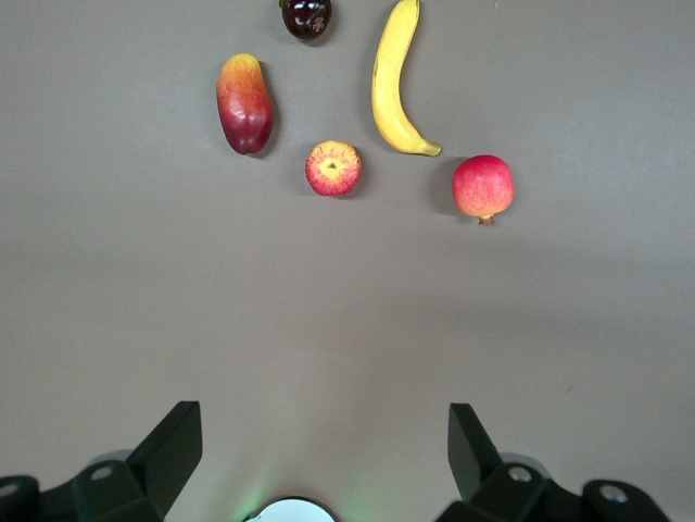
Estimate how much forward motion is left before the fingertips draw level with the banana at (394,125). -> 38.2 cm.
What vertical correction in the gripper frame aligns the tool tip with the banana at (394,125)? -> 20.5 cm up.
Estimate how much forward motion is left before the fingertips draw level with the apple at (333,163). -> 36.6 cm.
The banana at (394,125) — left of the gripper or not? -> Nope.
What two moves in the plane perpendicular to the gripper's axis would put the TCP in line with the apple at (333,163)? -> 1.1 cm left, then 15.5 cm up.
